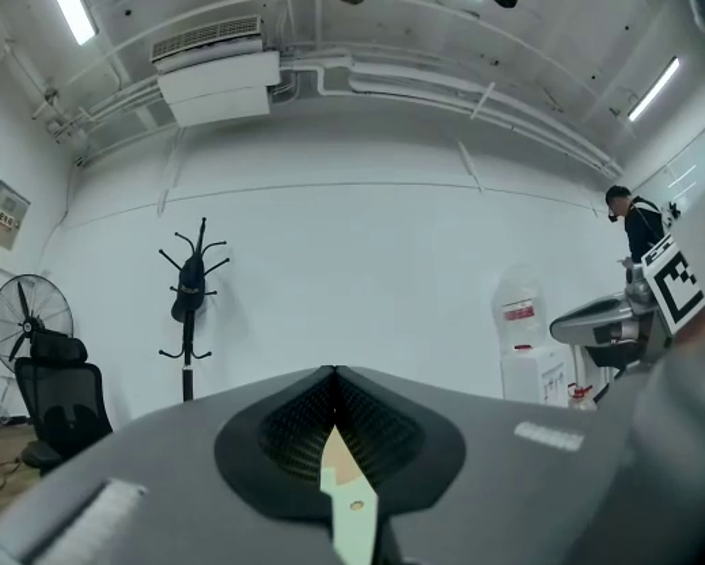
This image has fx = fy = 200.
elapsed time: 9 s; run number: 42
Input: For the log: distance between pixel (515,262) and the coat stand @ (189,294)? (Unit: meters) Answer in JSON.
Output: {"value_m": 2.06}
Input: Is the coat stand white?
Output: No, the coat stand is black.
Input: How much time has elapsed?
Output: 9 seconds
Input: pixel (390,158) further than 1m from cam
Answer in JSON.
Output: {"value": true}
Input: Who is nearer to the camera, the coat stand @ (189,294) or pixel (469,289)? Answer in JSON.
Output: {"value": "coat stand @ (189,294)"}
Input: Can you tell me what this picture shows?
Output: A wide-angle view over a dark gripper and a grey surface shows a white-walled room with a black coat stand, a fan, an office chair, a water dispenser and a person on the right.
